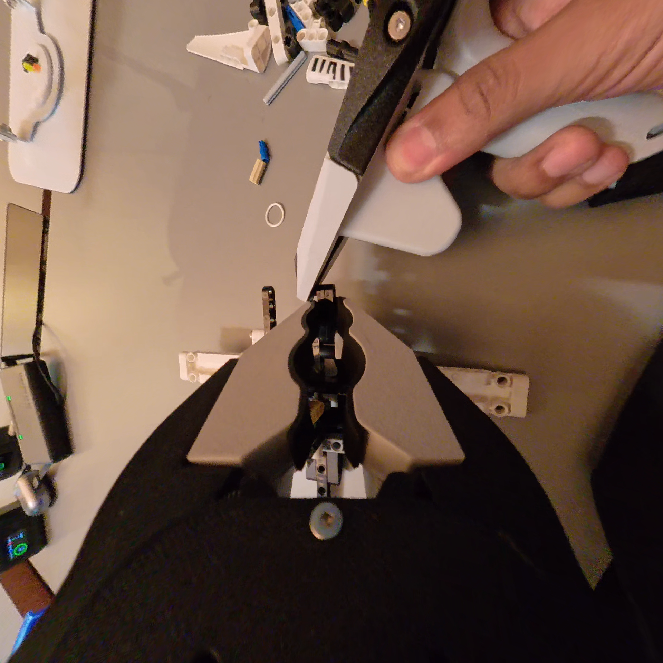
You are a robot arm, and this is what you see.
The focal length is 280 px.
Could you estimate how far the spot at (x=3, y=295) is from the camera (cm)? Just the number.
40.8
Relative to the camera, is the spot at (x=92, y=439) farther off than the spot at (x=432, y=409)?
yes
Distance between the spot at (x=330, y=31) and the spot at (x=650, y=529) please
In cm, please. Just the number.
31.2
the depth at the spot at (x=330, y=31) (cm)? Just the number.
18.1
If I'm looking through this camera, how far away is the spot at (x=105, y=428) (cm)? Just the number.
32.6
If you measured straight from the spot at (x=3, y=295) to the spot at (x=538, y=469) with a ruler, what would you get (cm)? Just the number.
66.0
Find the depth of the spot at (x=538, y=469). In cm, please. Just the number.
15.3
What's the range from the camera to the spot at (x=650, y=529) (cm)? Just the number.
11.3
